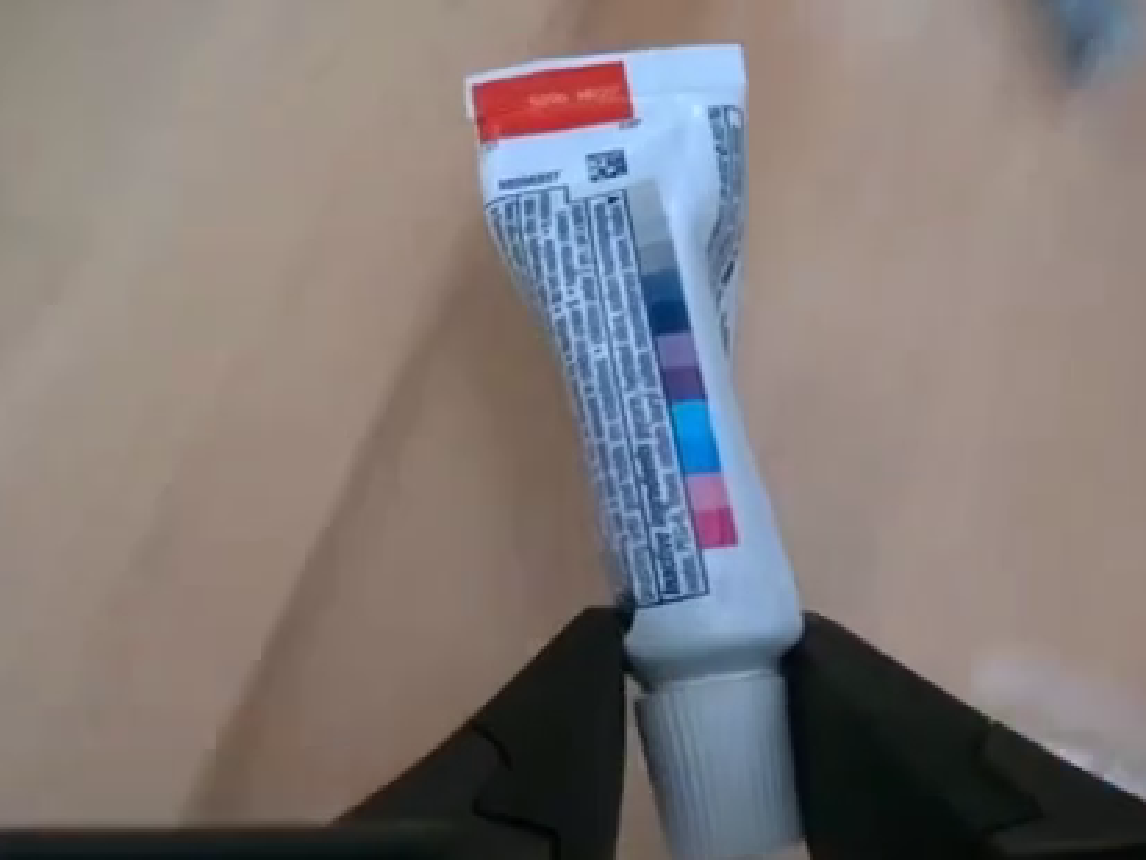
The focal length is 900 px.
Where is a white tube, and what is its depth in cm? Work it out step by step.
Position in the image: (611, 131)
Opposite edges: (603, 57), (686, 857)
Apparent span = √((686 − 603)² + (857 − 57)²) = 804 px
Physical span ≈ 9.4 cm
Depth = focal length × physical span ÷ apparent span = 900 × 9.4 ÷ 804 = 10.5 cm
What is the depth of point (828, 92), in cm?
16.7
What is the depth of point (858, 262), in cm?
15.5
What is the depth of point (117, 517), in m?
0.12
